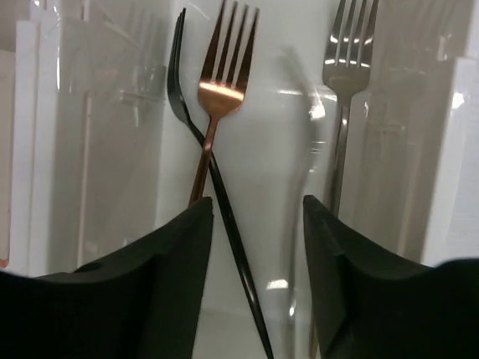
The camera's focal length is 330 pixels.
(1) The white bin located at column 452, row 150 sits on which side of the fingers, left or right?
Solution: right
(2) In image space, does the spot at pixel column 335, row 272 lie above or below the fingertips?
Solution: below
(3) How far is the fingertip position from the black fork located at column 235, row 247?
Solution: 6.6 centimeters
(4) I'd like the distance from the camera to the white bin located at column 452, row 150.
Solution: 10.6 centimeters
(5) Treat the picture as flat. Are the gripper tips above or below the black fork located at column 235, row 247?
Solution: above
